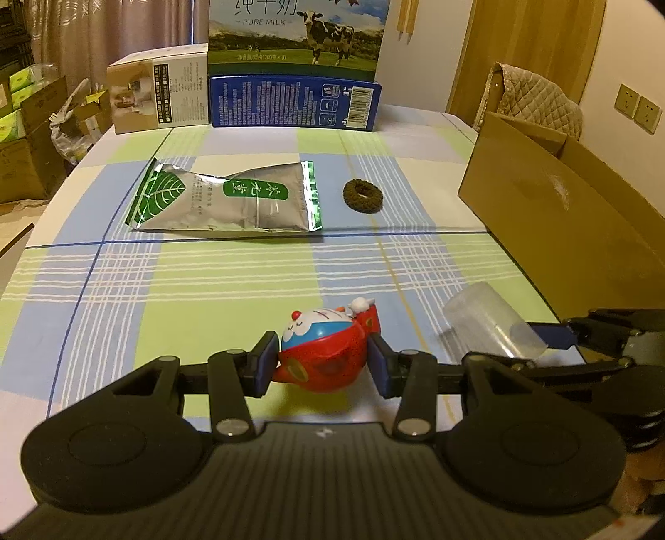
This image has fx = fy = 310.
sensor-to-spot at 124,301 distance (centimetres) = 22.1
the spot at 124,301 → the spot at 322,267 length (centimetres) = 17.9
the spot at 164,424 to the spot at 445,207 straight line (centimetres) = 38.5
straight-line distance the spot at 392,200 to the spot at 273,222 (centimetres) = 15.9
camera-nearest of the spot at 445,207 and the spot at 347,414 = spot at 347,414
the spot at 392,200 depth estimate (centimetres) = 36.6
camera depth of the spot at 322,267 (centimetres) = 27.8
